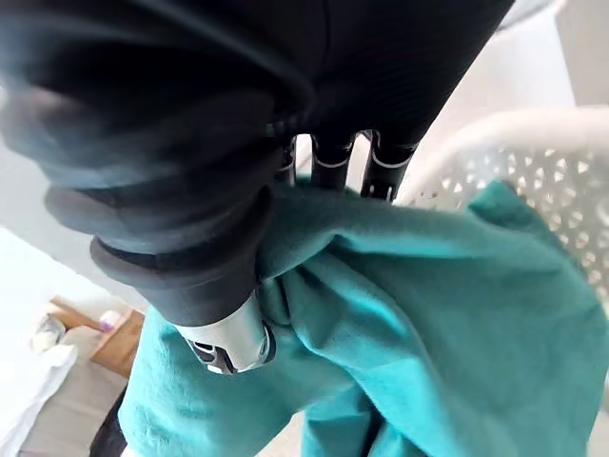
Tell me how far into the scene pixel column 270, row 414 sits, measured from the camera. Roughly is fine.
12 cm

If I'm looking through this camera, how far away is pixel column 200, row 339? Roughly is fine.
8 cm

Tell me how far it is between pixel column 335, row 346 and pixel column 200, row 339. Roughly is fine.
4 cm

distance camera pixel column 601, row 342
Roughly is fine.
10 cm

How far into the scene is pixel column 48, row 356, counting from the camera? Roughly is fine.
145 cm

